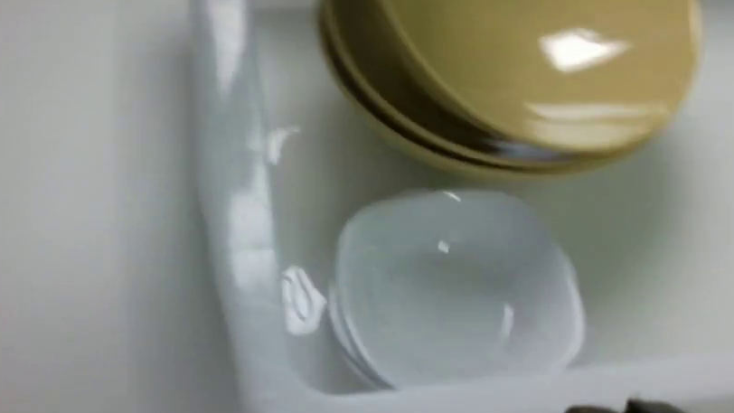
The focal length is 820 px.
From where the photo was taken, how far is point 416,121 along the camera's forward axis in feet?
1.414

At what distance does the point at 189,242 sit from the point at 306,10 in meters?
0.211

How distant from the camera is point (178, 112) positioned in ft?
1.719

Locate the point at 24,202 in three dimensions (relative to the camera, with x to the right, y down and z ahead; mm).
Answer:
(-199, -2, 470)

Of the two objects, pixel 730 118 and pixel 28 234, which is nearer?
pixel 28 234

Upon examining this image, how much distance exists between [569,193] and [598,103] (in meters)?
0.067

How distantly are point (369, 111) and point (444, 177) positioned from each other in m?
0.095

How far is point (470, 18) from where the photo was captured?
19.48 inches

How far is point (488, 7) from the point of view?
0.499 meters

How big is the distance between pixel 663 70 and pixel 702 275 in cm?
12.4

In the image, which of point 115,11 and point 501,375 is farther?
point 115,11

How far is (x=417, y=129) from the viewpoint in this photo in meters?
0.431

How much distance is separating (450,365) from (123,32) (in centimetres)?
31.9

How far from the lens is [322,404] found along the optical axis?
286 mm

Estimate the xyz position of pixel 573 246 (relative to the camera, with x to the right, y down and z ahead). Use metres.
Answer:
(0.124, 0.024, 0.500)

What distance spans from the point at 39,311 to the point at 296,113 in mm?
204

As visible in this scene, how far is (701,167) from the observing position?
0.550 metres

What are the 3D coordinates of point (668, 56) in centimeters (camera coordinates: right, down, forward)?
(17.0, -8.4, 48.2)

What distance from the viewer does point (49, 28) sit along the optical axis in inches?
21.70

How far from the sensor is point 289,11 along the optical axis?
0.589m

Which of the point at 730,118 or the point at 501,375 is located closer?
the point at 501,375
